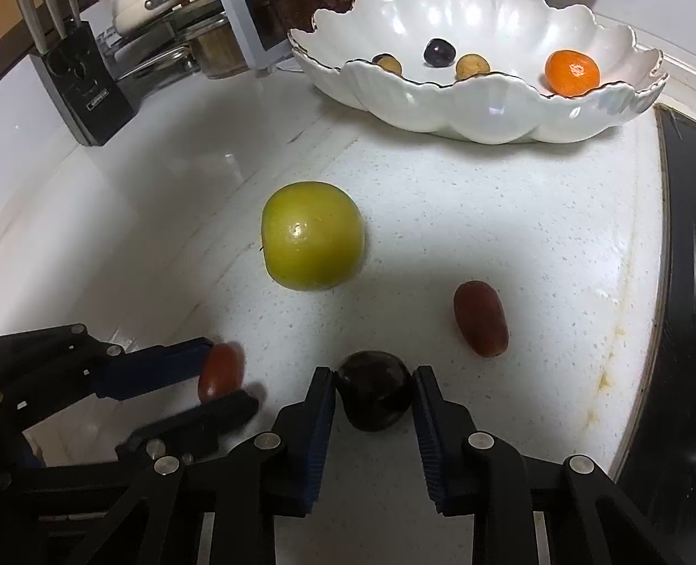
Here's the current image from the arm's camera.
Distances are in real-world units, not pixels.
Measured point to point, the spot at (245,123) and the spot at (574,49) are 32 centimetres apart.
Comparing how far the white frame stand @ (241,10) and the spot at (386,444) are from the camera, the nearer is the spot at (386,444).
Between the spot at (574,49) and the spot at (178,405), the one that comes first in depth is the spot at (178,405).
